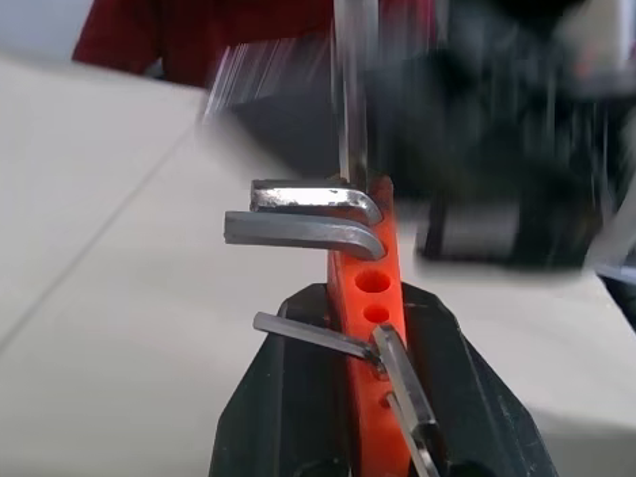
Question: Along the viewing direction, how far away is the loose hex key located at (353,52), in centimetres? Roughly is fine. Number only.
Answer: 8

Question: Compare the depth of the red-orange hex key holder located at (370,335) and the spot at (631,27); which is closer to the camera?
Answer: red-orange hex key holder located at (370,335)

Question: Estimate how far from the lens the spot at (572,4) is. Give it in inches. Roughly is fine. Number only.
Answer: 5

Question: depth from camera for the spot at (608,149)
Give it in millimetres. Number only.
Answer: 124

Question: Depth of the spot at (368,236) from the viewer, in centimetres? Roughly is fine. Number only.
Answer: 8

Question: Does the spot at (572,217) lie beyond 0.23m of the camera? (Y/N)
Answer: N

